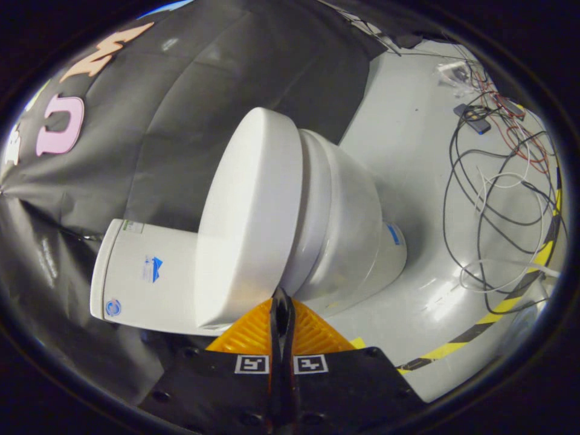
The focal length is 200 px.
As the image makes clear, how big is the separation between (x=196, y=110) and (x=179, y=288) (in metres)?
0.61

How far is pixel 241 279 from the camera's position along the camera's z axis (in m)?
0.13

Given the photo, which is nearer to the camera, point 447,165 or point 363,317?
point 447,165

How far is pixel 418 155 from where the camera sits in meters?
0.47

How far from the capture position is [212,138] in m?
0.58

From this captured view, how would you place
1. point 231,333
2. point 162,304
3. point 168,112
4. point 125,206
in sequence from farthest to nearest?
1. point 125,206
2. point 168,112
3. point 162,304
4. point 231,333

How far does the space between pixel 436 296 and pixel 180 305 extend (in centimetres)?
60.9

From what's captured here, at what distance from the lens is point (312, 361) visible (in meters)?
0.06

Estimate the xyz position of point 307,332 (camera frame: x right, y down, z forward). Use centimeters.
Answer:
(1.1, 7.5, 9.5)

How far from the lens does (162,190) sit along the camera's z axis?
61.7cm

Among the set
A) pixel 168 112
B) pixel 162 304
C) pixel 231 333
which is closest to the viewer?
pixel 231 333

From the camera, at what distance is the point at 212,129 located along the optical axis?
1.838 ft

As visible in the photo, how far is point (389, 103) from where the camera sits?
1.915 feet

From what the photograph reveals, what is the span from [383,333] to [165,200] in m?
0.88

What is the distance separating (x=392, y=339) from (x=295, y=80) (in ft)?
3.17

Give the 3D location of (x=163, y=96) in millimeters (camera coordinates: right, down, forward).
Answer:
(-400, -453, 417)

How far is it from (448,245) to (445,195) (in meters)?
0.14

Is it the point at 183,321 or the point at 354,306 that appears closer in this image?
the point at 183,321

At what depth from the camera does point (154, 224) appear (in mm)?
673

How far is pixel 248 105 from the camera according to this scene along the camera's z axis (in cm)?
54.8

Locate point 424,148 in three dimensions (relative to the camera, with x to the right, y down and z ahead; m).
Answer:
(0.400, -0.240, 0.455)

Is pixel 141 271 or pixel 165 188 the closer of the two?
pixel 141 271

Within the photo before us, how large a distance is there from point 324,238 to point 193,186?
650mm
